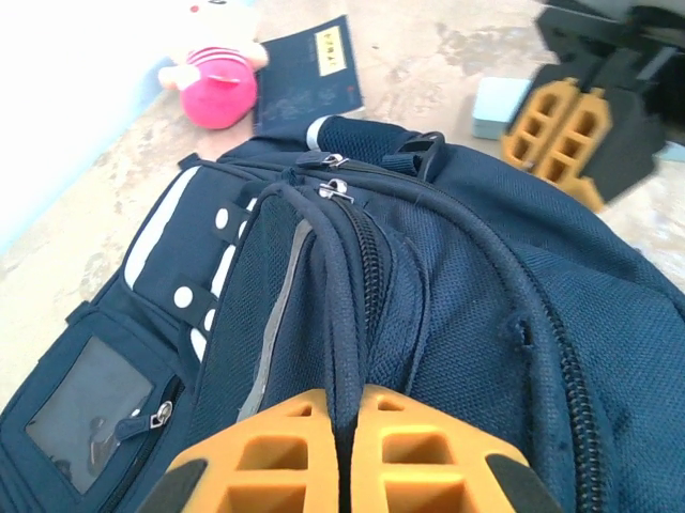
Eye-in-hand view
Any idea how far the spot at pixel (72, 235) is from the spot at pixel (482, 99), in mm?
463 mm
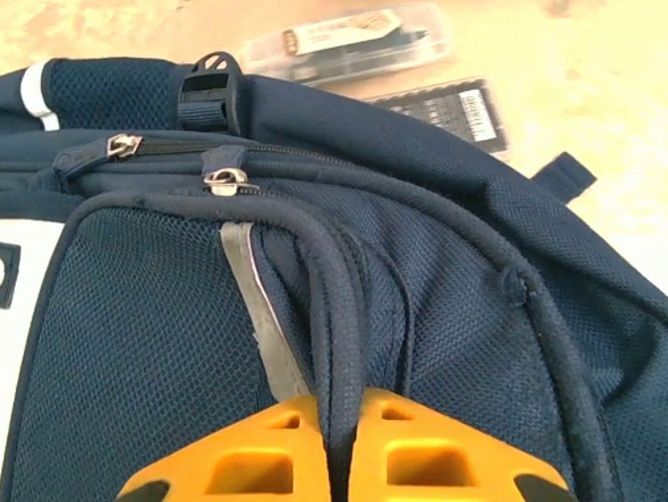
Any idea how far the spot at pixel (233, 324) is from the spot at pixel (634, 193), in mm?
260 mm
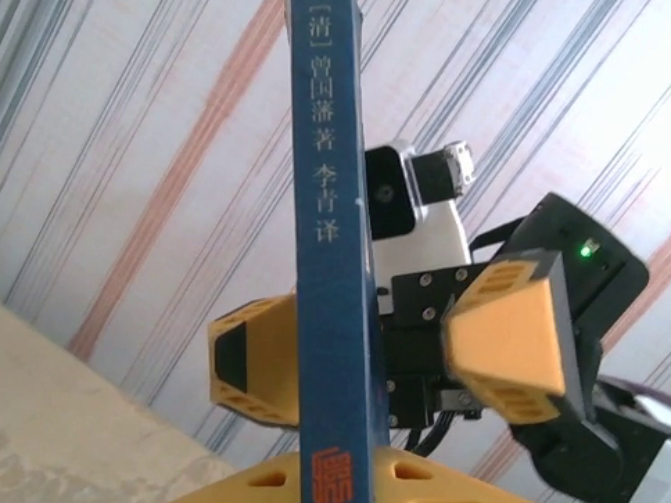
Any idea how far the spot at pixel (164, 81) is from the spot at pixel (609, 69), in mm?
511 mm
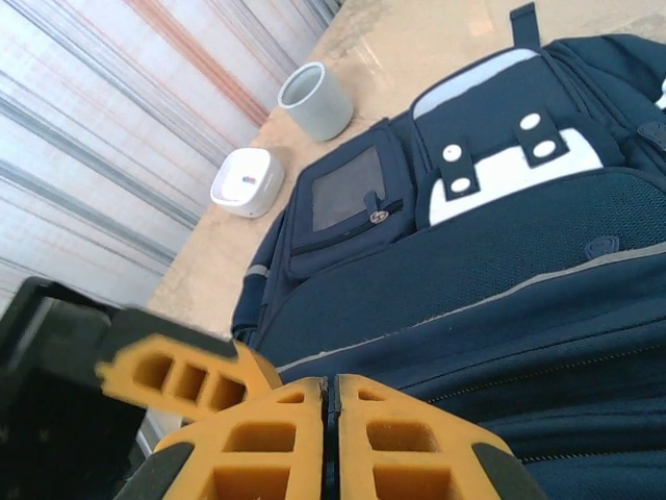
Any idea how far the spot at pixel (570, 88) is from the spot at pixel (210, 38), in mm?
559 mm
